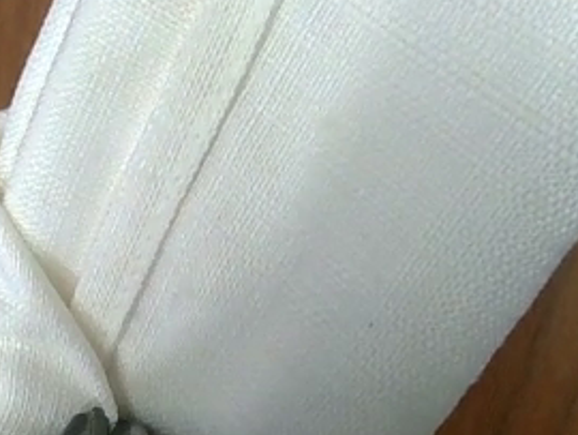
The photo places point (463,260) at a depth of 4.8 in.
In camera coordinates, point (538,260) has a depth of 4.7 in.
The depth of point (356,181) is 4.8 in.
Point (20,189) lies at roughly 5.3 in from the camera.
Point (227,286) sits 5.0 in from the camera.
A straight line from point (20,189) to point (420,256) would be 2.5 in long.
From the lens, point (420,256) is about 4.8 in away.
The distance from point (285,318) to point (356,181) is 0.9 in.
